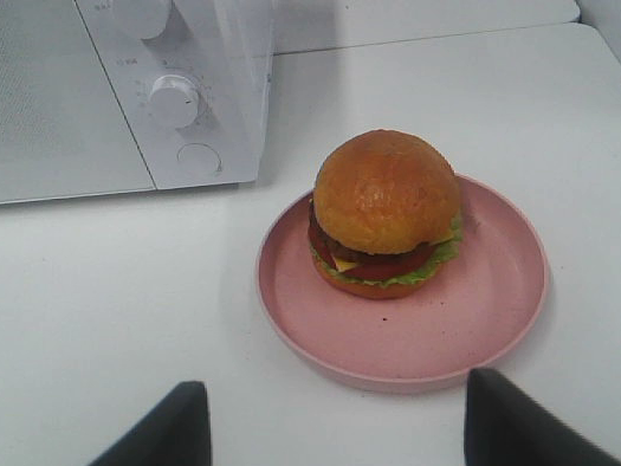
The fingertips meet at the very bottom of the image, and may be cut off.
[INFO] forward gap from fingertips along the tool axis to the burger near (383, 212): 11 in
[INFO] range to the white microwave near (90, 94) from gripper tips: 16 in
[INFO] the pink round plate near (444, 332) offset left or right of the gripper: right 3 in
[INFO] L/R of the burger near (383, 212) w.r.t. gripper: right
